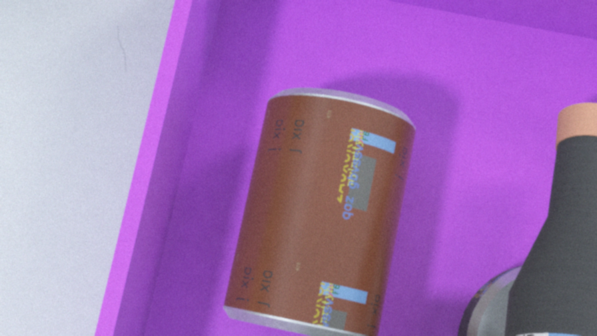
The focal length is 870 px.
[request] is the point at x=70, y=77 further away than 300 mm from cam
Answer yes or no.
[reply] Yes.
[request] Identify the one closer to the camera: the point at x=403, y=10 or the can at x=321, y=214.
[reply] can at x=321, y=214
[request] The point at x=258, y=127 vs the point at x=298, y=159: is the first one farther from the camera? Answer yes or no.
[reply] Yes.
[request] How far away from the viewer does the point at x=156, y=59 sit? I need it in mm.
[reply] 474
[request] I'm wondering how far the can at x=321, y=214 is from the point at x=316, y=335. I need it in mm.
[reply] 52
